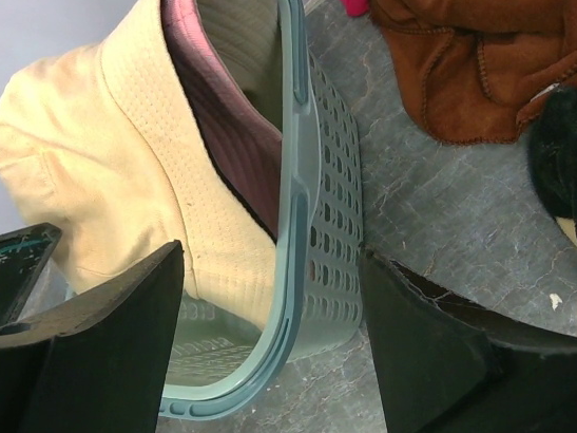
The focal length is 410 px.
how far to the brown cloth at pixel <465, 38> from the fingertips
(A) 23.2 inches
(B) 16.4 inches
(C) 8.1 inches
(D) 11.5 inches
Answer: D
Work out how far left or right the pink hat at pixel <227, 124> is from the claw.
(A) right by 0.9 inches
(B) left by 0.9 inches
Answer: B
how far is the pink hat at pixel <227, 124> in front of gripper along the direction its pointing
(A) 2.2 inches
(B) 4.6 inches
(C) 3.2 inches
Answer: C
